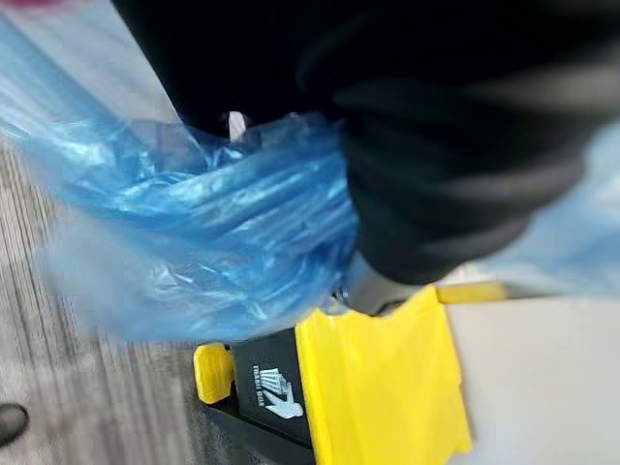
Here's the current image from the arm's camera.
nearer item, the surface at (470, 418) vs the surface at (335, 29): surface at (335, 29)
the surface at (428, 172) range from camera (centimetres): 5.3
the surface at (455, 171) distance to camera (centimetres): 5.1
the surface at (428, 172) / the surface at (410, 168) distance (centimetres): 0.3
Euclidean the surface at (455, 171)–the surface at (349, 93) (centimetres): 2.3
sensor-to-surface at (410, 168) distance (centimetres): 5.5
